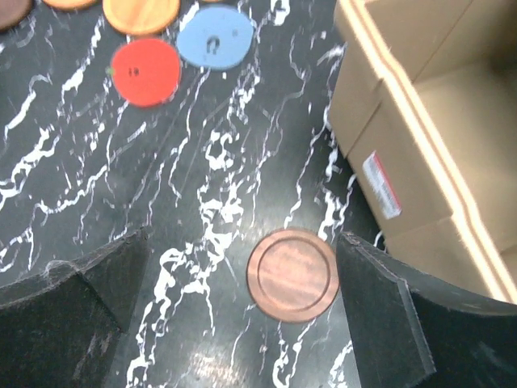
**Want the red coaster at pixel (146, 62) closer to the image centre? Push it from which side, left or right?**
left

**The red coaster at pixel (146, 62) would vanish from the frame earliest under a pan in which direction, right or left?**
right

